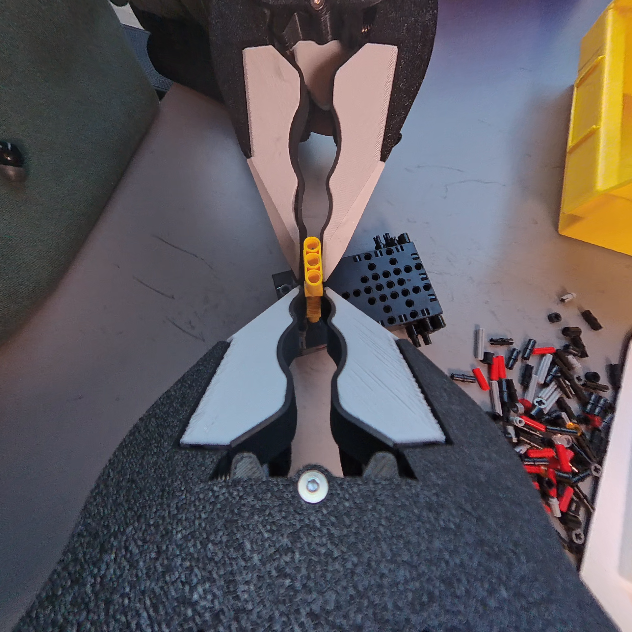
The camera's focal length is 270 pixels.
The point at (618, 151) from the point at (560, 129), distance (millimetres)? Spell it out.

One hundred millimetres

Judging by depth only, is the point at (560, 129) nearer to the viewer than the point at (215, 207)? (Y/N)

N

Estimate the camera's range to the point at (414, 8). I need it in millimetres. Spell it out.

One hundred two millimetres

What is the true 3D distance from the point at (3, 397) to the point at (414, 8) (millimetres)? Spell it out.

Three hundred ten millimetres

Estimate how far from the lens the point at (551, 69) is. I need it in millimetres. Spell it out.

Two hundred seventy-six millimetres

